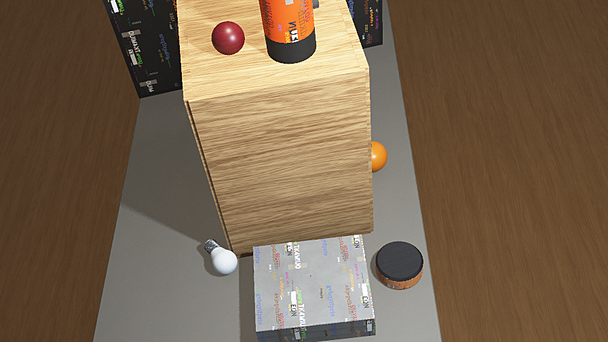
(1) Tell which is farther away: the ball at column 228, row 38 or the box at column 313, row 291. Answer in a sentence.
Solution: Measured from the camera, the farther of the ball at column 228, row 38 and the box at column 313, row 291 is the box.
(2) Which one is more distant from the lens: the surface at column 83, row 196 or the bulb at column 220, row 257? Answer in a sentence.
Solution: Between the surface at column 83, row 196 and the bulb at column 220, row 257, the greater distance from the camera belongs to the surface at column 83, row 196.
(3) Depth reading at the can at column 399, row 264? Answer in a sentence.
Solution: The can at column 399, row 264 has a depth from the camera of 1.23 metres.
